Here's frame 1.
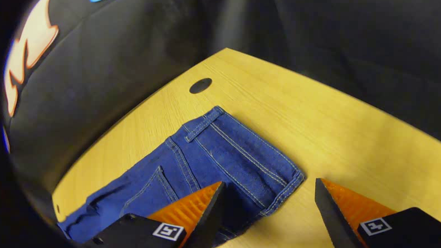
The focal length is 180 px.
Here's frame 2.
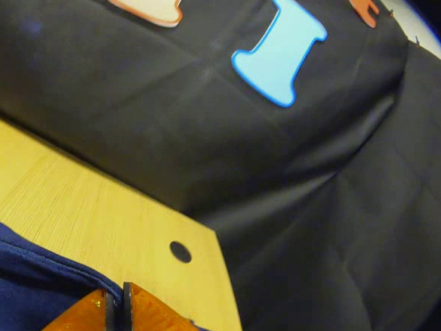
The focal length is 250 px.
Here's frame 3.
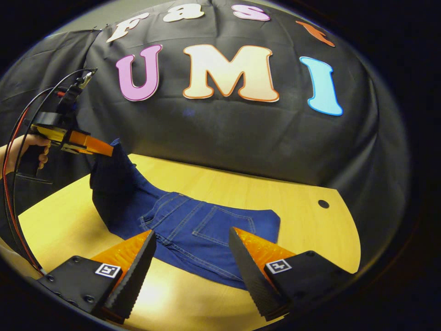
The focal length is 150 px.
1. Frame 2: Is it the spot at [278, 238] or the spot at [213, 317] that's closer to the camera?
The nearer one is the spot at [213, 317].
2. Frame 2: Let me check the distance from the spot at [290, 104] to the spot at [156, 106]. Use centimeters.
Best guess: 29.5 cm.
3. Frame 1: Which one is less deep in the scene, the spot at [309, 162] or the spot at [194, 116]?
Looks like the spot at [309, 162].
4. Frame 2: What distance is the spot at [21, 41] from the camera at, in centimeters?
It's roughly 26.4 cm from the lens.
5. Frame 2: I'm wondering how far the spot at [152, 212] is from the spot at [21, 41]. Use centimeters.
Roughly 46.7 cm.
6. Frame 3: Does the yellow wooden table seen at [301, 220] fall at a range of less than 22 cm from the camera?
No.
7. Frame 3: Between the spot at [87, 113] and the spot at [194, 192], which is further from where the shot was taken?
The spot at [87, 113], it's more distant.
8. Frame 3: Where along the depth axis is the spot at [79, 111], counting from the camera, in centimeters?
It's about 63.5 cm away.
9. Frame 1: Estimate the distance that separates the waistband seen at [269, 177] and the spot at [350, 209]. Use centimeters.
Estimated: 9.5 cm.
